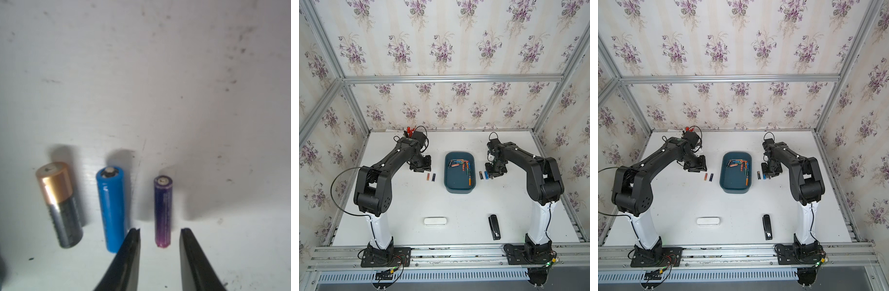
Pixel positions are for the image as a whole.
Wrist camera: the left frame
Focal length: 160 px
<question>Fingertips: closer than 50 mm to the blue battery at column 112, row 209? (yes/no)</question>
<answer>yes</answer>
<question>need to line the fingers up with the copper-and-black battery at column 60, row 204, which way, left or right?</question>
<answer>Aligning the TCP with the copper-and-black battery at column 60, row 204 requires a shift to the left.</answer>
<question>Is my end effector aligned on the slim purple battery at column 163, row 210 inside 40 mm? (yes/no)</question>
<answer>yes</answer>
